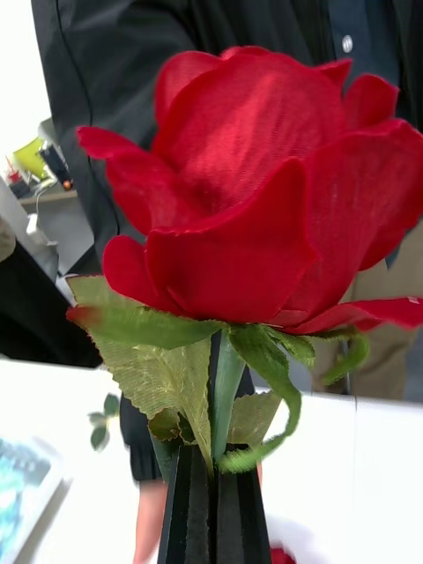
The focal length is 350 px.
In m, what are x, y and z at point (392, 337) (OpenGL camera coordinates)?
(0.433, -0.128, -0.804)

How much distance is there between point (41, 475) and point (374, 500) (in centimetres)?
49.9

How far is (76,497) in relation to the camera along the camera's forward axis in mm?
540

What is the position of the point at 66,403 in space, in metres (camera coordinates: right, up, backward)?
(-0.284, -0.243, -0.696)

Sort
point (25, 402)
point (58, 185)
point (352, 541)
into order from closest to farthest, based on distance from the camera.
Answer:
1. point (352, 541)
2. point (25, 402)
3. point (58, 185)

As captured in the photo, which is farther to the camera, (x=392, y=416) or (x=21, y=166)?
(x=21, y=166)

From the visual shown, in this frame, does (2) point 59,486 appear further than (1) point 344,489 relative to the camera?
Yes

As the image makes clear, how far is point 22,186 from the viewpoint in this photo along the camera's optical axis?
222.8cm

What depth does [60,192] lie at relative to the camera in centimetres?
196.2

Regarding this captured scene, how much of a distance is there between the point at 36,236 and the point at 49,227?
914mm

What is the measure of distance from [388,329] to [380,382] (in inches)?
8.02

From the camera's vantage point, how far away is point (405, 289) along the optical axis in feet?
2.28

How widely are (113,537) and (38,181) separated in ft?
7.58

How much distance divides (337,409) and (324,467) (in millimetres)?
86

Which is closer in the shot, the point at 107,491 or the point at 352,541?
the point at 352,541

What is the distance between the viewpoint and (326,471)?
1.477ft

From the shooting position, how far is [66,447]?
0.62m

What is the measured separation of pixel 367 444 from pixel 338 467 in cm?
4.9

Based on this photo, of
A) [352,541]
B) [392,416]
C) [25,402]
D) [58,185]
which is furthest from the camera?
[58,185]

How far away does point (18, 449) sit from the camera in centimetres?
56.9

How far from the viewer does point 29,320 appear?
1.29 metres

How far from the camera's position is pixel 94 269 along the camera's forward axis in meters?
2.60

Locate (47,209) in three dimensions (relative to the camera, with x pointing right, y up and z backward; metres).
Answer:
(-1.167, 0.540, -2.516)
